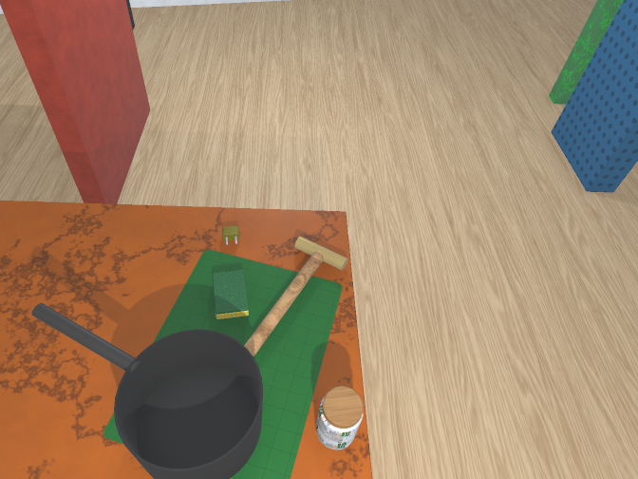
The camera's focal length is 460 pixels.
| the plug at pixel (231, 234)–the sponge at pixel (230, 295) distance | 0.156 m |
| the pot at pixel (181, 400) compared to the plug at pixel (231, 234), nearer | the pot |
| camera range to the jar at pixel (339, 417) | 0.645 m |
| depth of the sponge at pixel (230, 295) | 0.855 m |
